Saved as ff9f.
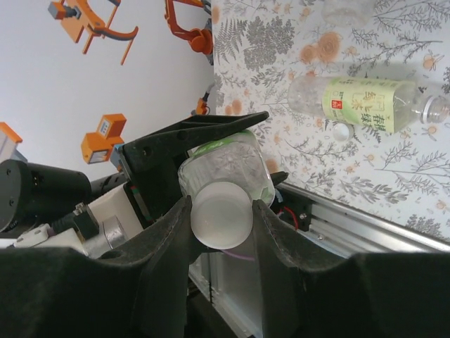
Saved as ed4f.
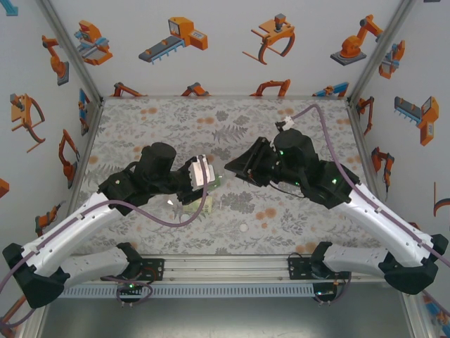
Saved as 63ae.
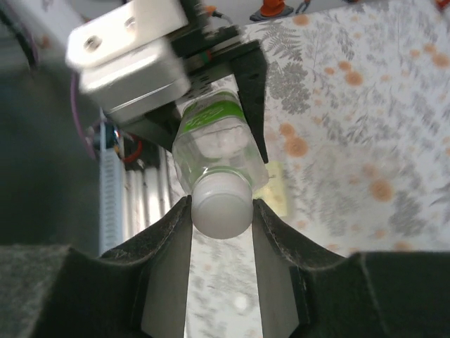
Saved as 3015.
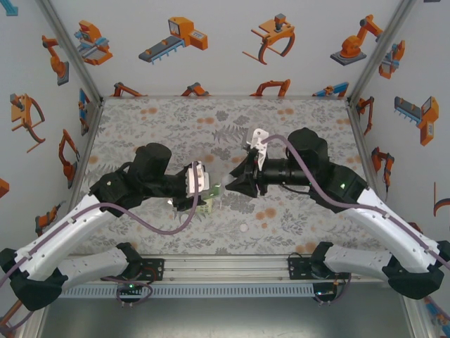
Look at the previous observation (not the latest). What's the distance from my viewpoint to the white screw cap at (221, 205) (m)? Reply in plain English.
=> About 0.135m from the camera.
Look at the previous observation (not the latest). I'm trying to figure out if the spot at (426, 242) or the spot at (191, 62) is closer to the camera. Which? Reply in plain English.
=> The closer one is the spot at (191, 62).
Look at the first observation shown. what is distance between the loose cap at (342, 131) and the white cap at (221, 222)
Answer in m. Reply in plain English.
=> It comes to 0.361m.
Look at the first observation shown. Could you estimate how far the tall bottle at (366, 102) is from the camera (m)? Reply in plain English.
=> Approximately 0.348m.
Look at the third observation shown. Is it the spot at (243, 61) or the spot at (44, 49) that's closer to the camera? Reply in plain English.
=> The spot at (243, 61) sits closer.
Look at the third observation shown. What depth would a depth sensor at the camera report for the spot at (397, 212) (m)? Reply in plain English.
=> Roughly 0.482m from the viewpoint.
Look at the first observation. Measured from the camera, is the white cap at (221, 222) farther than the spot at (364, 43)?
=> No.
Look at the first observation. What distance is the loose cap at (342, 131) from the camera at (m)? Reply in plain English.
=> The depth is 0.433m.
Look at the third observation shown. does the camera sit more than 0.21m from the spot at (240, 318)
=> Yes.
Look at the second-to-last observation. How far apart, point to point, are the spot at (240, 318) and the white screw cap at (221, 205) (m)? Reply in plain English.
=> My estimate is 0.366m.
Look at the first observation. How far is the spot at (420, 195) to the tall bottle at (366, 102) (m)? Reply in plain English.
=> 0.146m or so.
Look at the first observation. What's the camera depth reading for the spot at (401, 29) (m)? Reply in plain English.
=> That's 0.349m.
